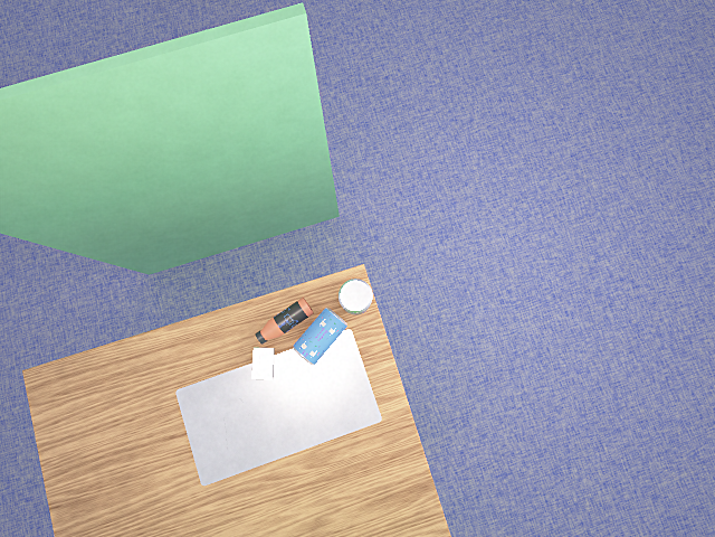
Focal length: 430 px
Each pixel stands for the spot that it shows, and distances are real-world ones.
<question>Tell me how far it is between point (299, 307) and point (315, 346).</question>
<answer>0.10 meters</answer>
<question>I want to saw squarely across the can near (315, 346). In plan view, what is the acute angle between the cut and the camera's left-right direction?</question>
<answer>41°</answer>
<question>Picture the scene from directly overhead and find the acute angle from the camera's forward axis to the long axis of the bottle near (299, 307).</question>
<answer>56°</answer>
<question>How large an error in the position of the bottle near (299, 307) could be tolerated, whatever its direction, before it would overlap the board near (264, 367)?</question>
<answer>0.01 meters</answer>
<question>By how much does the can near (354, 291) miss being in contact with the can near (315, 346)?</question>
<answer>0.02 meters</answer>
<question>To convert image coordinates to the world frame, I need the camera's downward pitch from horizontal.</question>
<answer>82°</answer>
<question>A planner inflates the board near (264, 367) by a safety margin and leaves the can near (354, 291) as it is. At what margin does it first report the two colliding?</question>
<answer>0.18 meters</answer>
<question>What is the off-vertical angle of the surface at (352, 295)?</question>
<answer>90°</answer>
